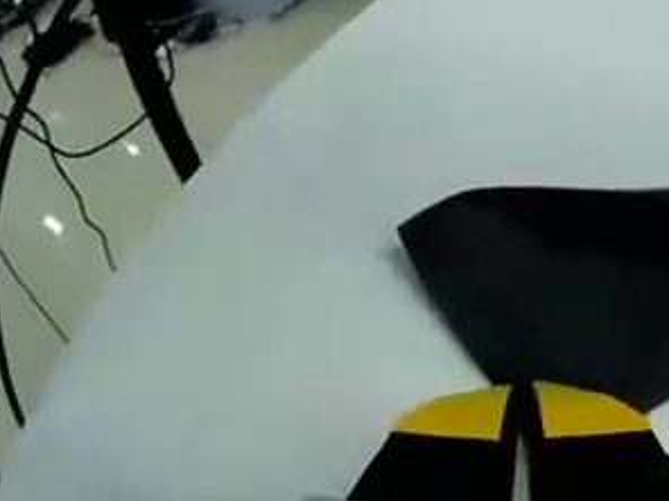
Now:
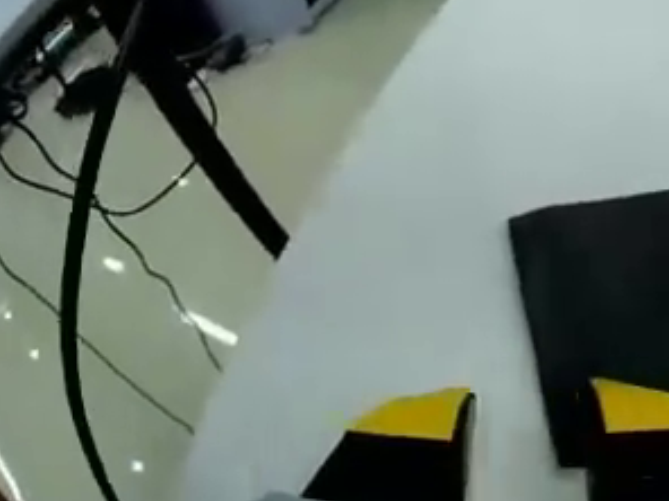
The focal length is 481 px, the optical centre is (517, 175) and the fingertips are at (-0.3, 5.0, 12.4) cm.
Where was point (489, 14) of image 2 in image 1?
[436, 4]
